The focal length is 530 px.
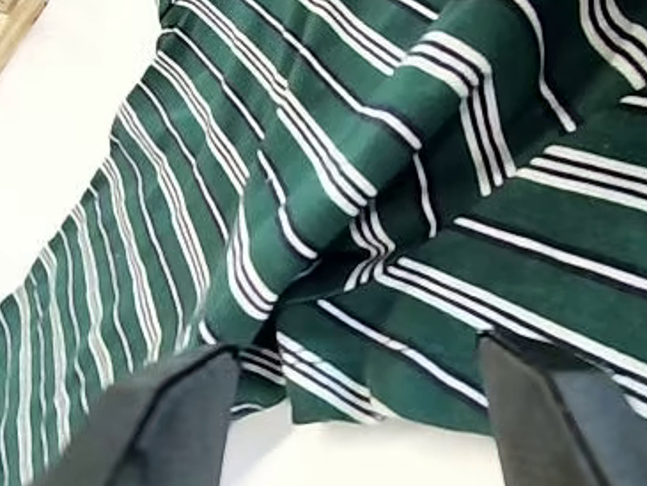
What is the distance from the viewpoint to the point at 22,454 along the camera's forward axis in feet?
0.914

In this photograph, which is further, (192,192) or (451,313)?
(192,192)

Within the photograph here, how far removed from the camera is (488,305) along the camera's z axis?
136 millimetres

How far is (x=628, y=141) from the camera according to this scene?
132mm

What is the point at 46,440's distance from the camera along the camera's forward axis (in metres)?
0.266

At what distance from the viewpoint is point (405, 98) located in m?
0.146

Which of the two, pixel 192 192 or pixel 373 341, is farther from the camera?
pixel 192 192

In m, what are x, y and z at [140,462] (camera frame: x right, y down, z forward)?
(-0.021, 0.025, 0.060)

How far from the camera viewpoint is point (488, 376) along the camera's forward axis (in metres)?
0.092

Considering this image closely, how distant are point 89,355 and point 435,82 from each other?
21.9 cm

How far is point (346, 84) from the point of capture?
0.210 meters

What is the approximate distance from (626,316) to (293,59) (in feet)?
0.582

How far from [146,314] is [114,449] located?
0.201 m

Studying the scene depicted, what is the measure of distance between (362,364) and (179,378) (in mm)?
87

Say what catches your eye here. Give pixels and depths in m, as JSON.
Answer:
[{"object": "cloth", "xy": [483, 171], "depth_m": 0.149}]

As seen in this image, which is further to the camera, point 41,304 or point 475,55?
point 41,304

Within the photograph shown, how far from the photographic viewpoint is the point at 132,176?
32.4 cm

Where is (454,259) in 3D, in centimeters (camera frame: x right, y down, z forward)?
(3.6, 0.5, 14.8)
